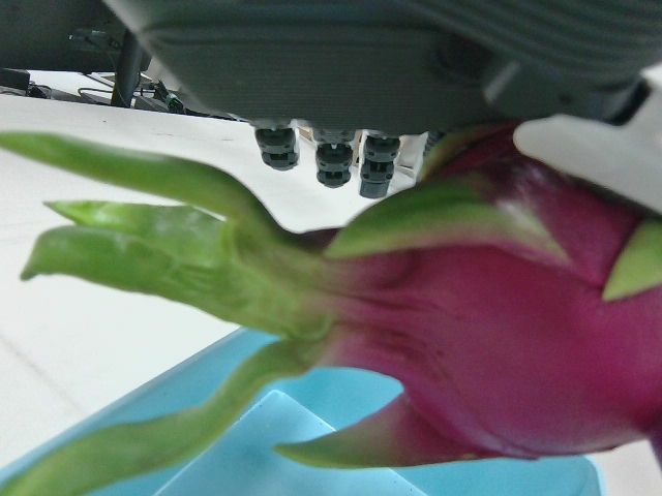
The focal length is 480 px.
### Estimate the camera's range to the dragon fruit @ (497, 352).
about 10.8 cm

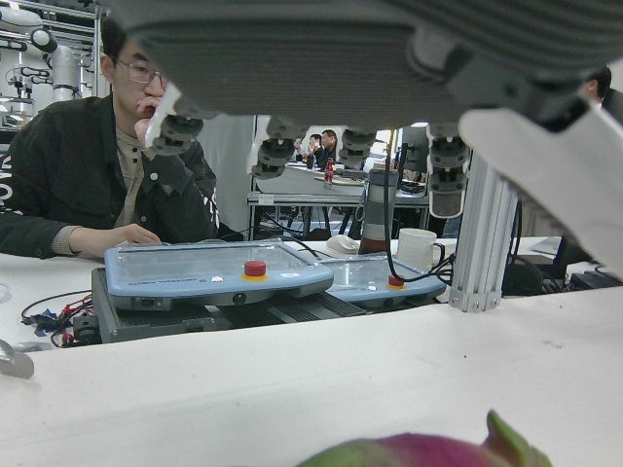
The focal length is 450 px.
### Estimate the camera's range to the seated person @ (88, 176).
about 104.0 cm

